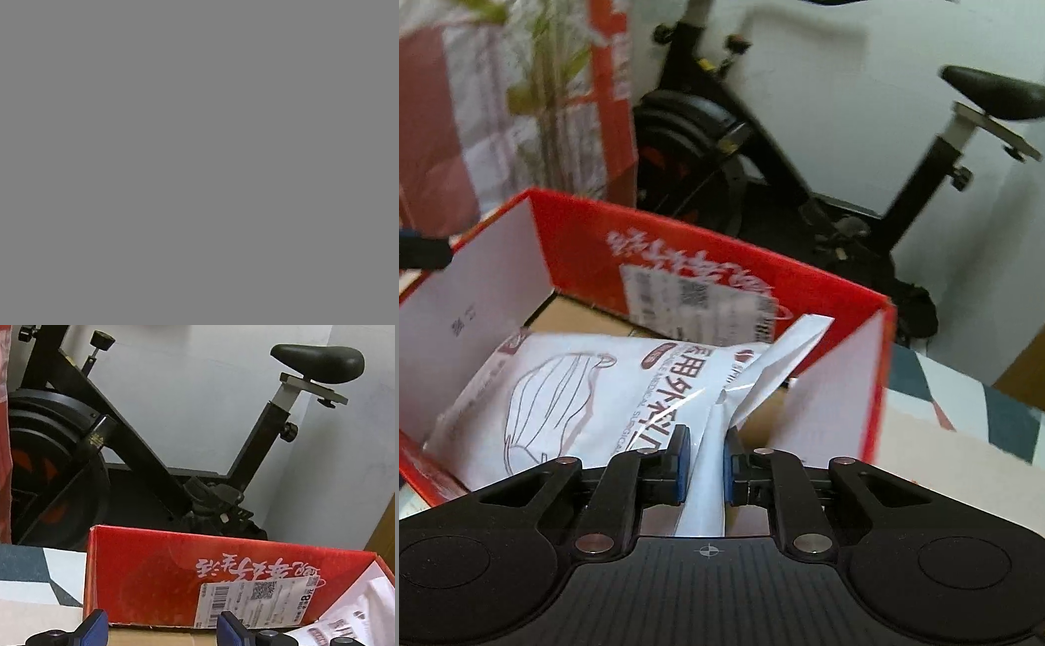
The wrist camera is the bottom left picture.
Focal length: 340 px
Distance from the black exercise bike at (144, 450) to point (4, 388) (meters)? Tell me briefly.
The black exercise bike at (144, 450) lies at a distance from point (4, 388) of about 0.369 meters.

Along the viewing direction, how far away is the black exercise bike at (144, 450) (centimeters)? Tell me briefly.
From the viewpoint of this photo, the black exercise bike at (144, 450) is 83.4 centimeters away.

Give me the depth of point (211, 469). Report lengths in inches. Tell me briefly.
Measured from the camera, point (211, 469) is 46.3 inches away.

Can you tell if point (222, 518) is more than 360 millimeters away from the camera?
Yes.

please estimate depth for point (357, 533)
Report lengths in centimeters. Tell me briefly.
The distance between the lens and point (357, 533) is 82.4 centimeters.

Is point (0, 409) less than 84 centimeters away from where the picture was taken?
Yes.

